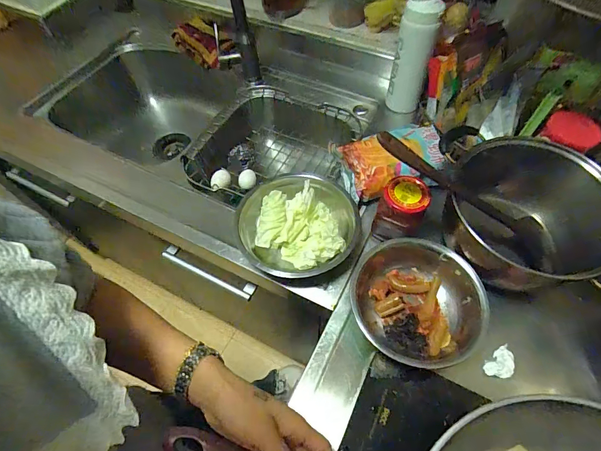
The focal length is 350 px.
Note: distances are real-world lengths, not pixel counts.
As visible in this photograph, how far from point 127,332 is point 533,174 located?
601 millimetres

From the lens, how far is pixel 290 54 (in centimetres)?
88.4

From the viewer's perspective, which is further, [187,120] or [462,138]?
[187,120]

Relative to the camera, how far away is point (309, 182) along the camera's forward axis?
23.52 inches

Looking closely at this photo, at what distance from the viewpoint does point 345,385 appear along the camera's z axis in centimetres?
48.2

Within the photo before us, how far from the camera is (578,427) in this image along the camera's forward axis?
391 millimetres

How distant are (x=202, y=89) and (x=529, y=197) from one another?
822mm

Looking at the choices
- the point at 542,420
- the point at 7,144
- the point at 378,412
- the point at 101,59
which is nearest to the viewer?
the point at 542,420

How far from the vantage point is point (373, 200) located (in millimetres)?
639

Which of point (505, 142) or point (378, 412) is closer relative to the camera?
point (378, 412)

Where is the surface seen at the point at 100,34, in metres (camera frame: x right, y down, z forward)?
(-0.563, -0.537, 0.977)

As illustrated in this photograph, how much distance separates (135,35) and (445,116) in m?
0.829

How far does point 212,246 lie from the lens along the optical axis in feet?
1.987

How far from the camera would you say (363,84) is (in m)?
0.855

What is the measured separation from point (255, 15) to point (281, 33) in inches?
3.43

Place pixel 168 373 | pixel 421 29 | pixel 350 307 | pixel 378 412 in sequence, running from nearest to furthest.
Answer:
pixel 168 373 → pixel 378 412 → pixel 350 307 → pixel 421 29

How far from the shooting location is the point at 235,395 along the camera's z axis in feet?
1.022

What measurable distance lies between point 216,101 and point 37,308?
819 millimetres

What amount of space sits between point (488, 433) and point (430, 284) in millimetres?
212

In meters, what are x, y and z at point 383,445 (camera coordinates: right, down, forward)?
(0.105, 0.279, 0.440)

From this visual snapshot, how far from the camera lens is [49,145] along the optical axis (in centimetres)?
74.6

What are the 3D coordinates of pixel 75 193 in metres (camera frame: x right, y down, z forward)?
(-0.450, -0.064, 0.693)
